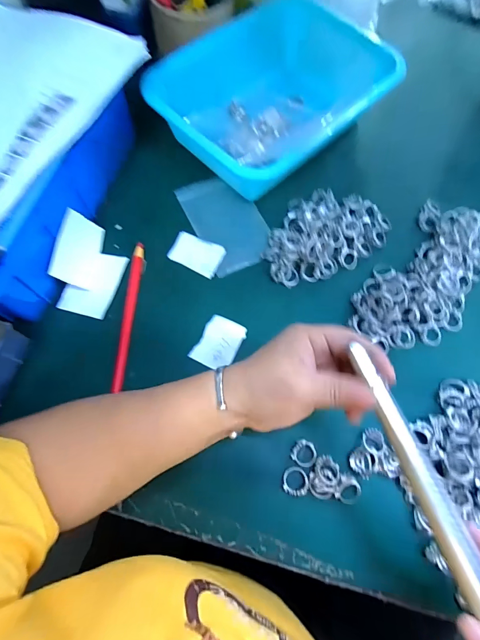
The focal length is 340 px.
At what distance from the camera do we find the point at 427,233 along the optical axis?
40.5cm

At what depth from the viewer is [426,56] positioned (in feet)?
1.794

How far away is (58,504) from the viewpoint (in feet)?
0.763

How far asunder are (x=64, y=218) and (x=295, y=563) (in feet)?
1.242

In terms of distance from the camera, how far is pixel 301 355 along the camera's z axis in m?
0.247

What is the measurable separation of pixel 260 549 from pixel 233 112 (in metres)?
0.486

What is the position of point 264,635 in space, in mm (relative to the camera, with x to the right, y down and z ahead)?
(16, 201, 219)

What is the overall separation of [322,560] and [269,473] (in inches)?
3.08

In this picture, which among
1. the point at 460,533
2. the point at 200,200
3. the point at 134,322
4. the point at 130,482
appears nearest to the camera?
the point at 460,533

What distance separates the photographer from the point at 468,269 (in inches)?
14.80

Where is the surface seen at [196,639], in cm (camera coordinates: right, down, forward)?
(-2.4, 17.2, 18.5)

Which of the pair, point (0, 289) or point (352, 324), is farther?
point (352, 324)

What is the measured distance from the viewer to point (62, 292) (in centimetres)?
35.4

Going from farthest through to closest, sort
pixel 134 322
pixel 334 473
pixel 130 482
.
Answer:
pixel 134 322
pixel 334 473
pixel 130 482

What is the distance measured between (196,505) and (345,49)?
22.16 inches

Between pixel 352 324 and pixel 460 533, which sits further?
pixel 352 324

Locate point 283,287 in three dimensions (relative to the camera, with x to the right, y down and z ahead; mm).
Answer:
(48, -36, 372)

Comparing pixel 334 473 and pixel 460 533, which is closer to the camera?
pixel 460 533

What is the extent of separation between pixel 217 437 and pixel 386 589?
0.188 meters

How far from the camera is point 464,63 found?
1.801ft

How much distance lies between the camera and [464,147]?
1.511ft

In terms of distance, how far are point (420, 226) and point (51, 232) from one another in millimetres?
402

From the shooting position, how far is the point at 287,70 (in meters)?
0.451
